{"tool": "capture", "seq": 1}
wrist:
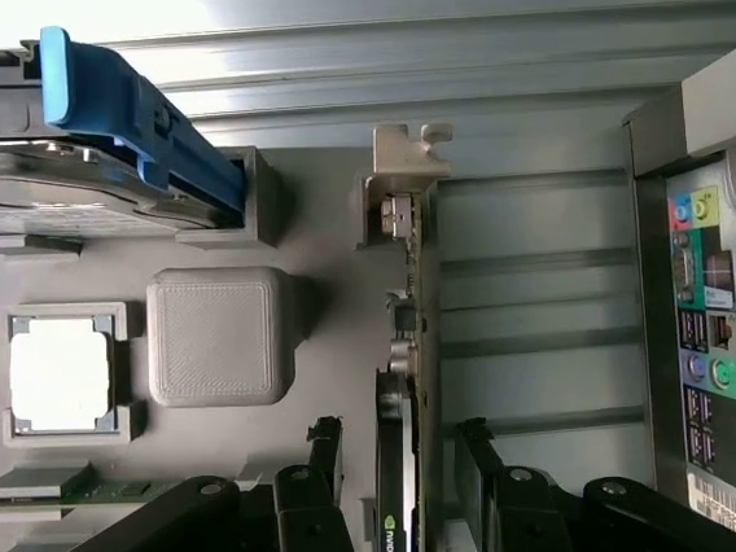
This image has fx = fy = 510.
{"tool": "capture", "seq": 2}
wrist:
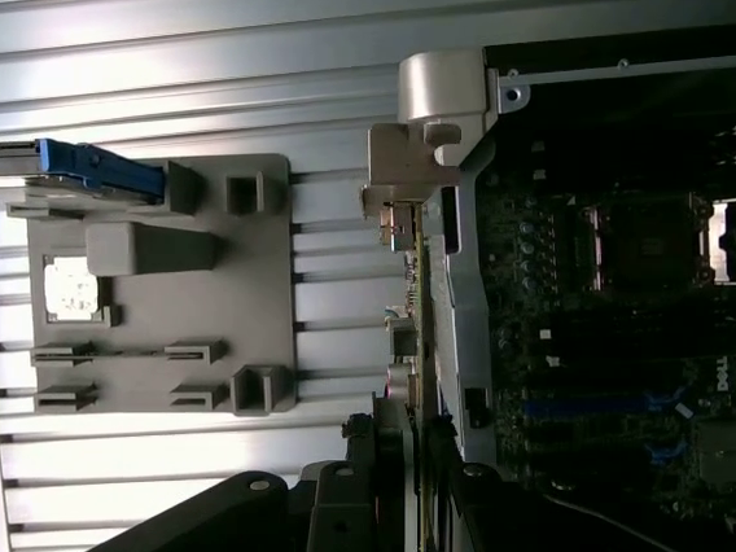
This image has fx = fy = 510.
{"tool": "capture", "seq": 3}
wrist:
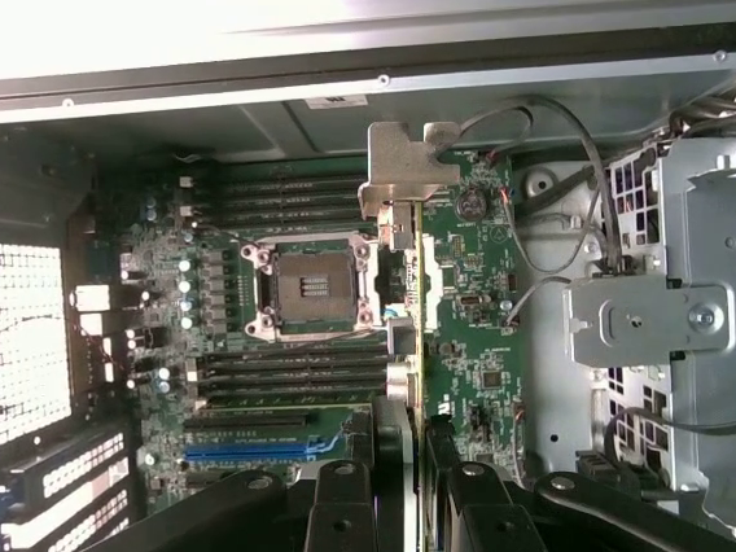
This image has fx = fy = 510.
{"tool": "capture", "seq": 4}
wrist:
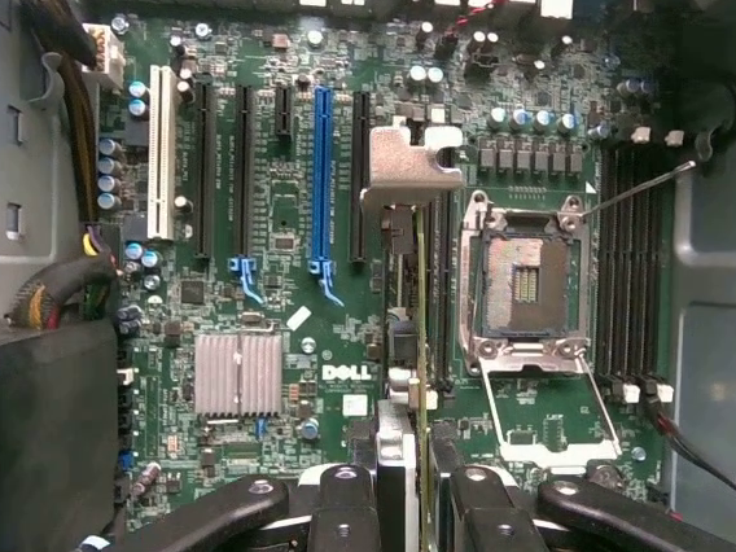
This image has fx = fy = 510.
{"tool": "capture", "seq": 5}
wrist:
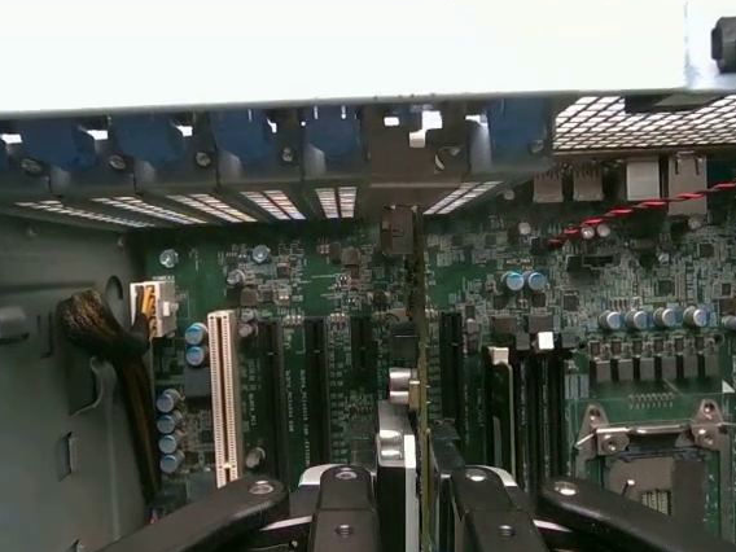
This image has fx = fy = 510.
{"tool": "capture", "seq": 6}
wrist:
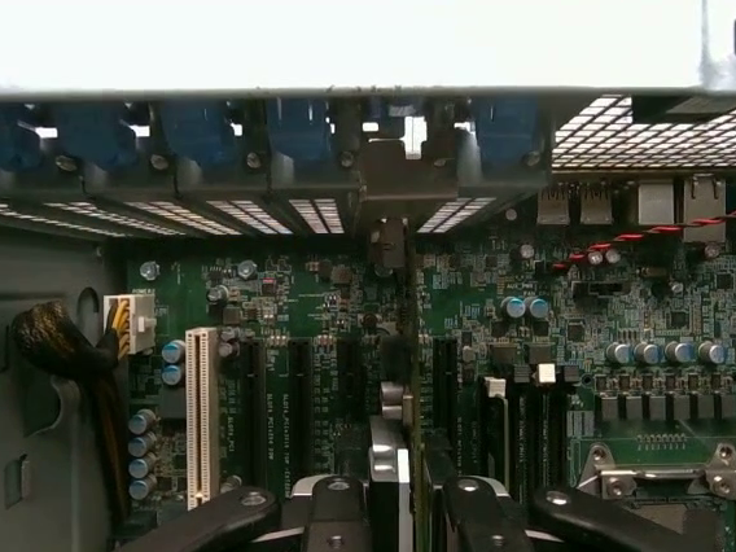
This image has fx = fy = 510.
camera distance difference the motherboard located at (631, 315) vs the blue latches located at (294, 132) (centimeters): 12
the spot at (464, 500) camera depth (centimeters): 10
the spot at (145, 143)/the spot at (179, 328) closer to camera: spot at (145, 143)
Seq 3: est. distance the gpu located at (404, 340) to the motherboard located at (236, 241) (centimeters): 25
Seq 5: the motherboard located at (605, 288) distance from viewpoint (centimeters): 24
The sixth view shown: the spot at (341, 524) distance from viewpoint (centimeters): 9
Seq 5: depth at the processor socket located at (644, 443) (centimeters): 24
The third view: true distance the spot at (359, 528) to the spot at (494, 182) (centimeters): 31
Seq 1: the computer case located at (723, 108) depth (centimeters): 18
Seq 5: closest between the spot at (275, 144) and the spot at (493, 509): spot at (493, 509)
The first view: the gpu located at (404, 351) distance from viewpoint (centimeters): 17
